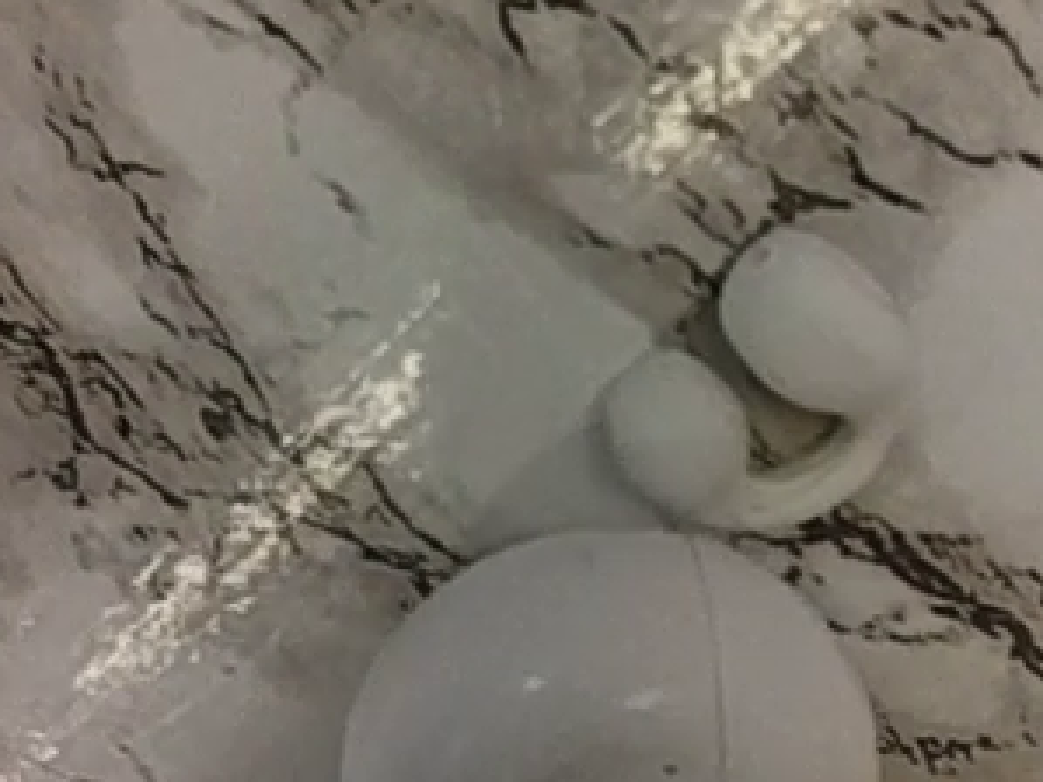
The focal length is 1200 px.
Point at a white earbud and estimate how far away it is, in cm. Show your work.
Location: (811, 319)
Endpoints: (666, 507), (883, 290)
Size in pixels = sqrt((883 - 666)^2 + (507 - 290)^2) = 307 px
True size ≈ 2.6 cm
Distance from the camera = focal length * true size / size in pixels = 1200 * 2.6 / 307 = 10.2 cm
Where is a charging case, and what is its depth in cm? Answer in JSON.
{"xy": [608, 773], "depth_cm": 7.3}
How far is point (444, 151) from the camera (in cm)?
10.6
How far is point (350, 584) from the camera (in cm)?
10.7
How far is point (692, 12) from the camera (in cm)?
10.7
